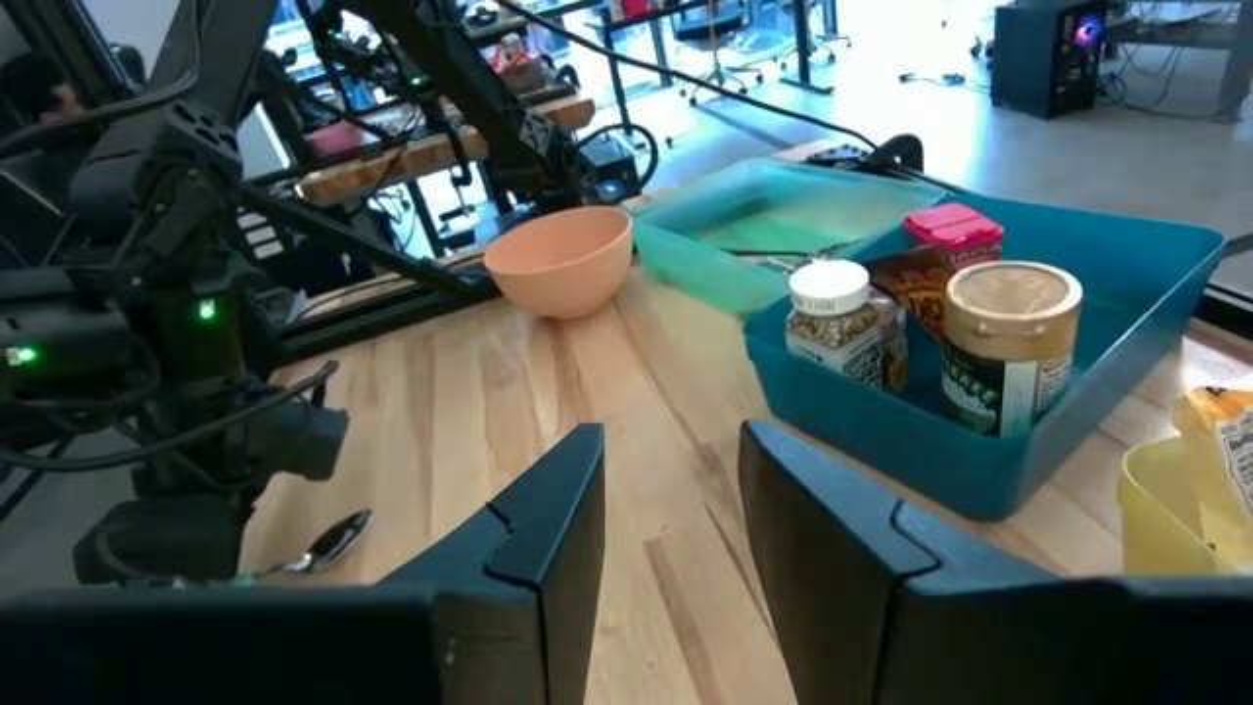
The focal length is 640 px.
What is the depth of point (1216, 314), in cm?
41.8
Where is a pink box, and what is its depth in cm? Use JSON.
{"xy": [950, 226], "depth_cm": 44.3}
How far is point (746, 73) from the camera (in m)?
4.71
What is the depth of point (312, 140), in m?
1.85
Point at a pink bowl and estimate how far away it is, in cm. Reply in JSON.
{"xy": [580, 237], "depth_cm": 68.3}
